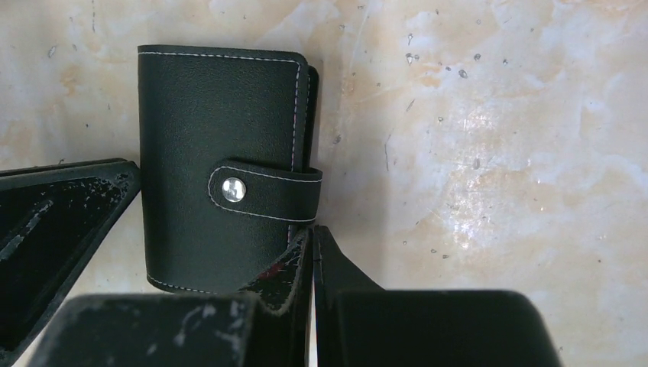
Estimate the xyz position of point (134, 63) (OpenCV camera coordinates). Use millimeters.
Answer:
(-87, -56, 150)

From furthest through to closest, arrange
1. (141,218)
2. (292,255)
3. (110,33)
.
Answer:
(141,218) → (110,33) → (292,255)

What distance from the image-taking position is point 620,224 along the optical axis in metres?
0.128

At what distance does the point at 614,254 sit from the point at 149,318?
0.550 ft

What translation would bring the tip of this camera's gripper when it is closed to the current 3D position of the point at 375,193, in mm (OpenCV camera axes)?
(26, -17, -5)

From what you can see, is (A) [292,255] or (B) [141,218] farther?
(B) [141,218]

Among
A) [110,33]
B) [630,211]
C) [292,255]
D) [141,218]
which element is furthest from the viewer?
[141,218]

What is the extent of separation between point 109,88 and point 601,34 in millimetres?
204

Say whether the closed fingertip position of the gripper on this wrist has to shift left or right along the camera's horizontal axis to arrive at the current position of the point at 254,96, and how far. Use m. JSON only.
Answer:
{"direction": "left", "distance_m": 0.022}

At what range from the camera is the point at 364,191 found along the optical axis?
0.144 m

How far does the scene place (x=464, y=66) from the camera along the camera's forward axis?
126 millimetres

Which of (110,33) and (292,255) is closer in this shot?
(292,255)

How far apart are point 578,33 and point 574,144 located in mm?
40

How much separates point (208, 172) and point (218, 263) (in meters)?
0.041

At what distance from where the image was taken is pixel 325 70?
0.135 m

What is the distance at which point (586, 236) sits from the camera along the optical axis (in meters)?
0.132

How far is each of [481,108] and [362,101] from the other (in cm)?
4.6

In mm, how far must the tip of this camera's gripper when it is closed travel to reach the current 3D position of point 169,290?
74

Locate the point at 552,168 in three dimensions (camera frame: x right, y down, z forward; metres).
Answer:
(0.090, -0.007, 0.128)

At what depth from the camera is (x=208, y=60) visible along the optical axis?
0.411 feet

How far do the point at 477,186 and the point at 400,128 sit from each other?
40 millimetres

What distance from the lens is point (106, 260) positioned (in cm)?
18.0

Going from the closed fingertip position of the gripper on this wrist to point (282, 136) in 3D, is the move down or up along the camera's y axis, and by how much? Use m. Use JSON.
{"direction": "up", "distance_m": 0.039}

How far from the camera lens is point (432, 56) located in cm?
12.7

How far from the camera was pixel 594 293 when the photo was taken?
13.7 cm

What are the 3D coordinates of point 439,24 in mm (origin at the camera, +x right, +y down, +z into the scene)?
(44, -61, 124)

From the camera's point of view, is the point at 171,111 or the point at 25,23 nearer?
the point at 171,111
